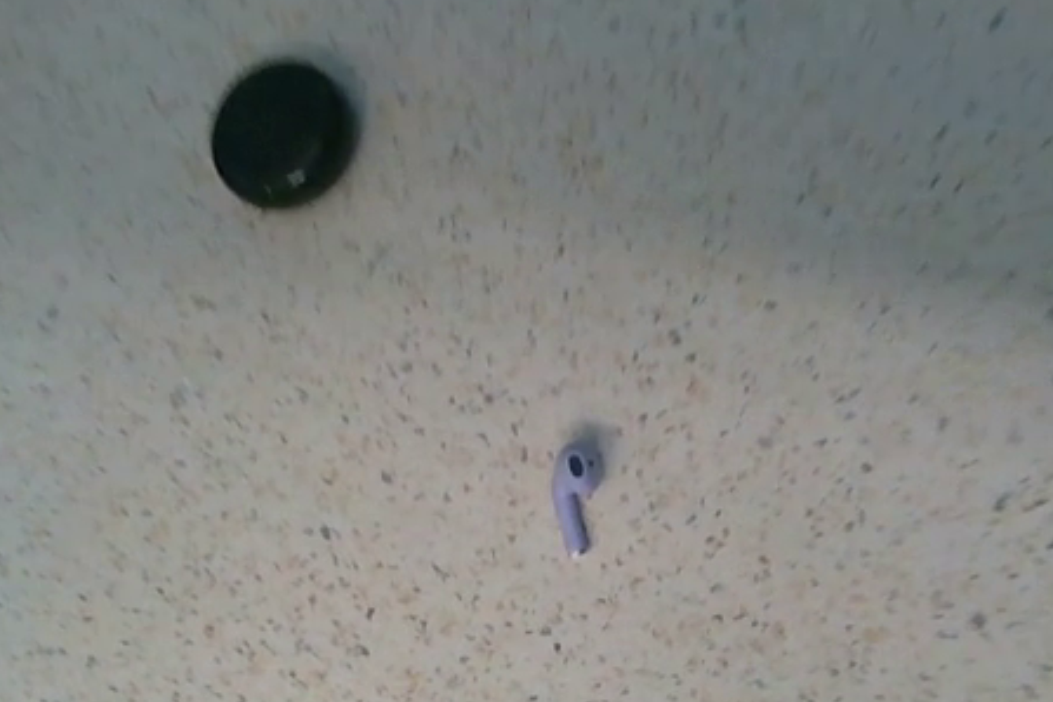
1. right or left: where does the lilac earbud have to go to get to the black disc?
Left.
2. Quick one: the black disc narrower than 1 in? Reply YES or NO.
NO.
3. To land on the black disc, should the lilac earbud move up or down on screen?
Up.
